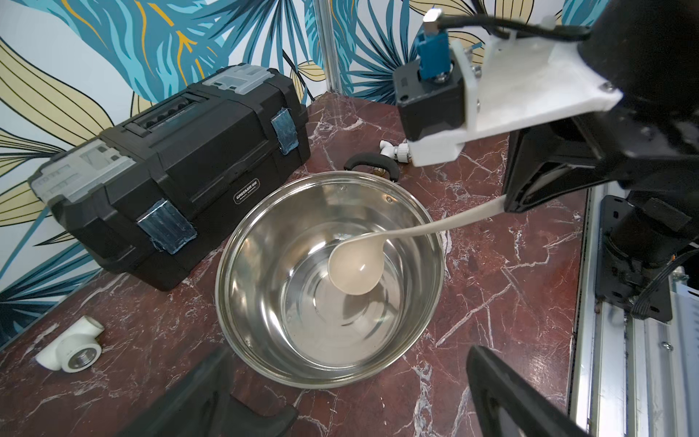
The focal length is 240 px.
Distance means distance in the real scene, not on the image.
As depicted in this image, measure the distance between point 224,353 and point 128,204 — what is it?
33.3 cm

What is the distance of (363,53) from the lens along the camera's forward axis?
737 millimetres

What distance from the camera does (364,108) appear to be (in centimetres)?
71.9

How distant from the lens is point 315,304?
1.216ft

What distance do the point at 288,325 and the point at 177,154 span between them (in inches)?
11.01

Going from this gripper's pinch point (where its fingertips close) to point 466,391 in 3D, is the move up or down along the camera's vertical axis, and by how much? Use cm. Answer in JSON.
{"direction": "down", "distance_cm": 14.1}

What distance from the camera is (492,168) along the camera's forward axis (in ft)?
1.663

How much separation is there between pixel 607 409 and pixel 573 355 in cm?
5.0

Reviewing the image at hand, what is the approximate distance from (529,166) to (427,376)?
0.852 ft

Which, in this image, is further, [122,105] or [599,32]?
[122,105]

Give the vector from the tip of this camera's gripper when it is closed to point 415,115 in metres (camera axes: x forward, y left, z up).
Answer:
(0.028, -0.033, 0.099)

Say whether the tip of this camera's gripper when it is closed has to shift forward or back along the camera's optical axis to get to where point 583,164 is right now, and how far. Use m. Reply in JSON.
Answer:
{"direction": "forward", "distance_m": 0.034}

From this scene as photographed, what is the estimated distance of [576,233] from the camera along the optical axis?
0.395m

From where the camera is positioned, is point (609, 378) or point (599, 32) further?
point (609, 378)

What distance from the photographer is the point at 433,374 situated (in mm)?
300

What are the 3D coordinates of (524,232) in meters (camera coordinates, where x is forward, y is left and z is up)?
(0.408, -0.292, -0.024)

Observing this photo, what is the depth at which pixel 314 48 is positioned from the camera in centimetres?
75.4

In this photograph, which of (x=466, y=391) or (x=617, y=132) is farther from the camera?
(x=466, y=391)

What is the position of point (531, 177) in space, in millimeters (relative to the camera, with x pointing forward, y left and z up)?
(151, -112, 23)

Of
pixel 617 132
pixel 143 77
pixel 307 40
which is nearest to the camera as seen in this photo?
pixel 617 132

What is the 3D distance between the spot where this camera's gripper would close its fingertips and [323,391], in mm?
258

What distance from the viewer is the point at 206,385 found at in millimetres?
79

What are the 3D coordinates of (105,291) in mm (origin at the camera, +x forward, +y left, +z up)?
(429, 428, -122)

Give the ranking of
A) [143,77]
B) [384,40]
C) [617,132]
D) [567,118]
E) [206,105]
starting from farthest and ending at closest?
[384,40], [143,77], [206,105], [567,118], [617,132]

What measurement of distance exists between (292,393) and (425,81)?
1.126 ft

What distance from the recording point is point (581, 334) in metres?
0.308

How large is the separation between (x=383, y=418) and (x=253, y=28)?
75.8 centimetres
